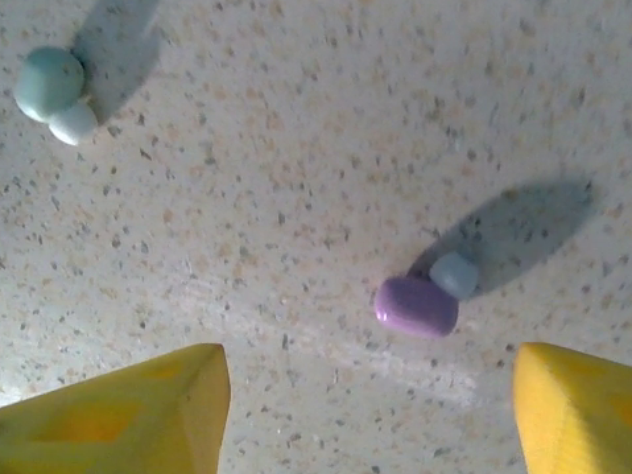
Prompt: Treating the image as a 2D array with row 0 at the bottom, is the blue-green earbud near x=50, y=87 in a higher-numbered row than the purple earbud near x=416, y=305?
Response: Yes.

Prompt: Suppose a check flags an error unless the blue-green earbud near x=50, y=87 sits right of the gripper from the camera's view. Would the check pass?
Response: No.

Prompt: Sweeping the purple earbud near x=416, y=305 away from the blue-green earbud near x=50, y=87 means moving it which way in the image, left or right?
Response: Right.

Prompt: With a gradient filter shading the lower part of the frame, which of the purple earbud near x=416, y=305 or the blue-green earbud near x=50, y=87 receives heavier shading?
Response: The purple earbud.

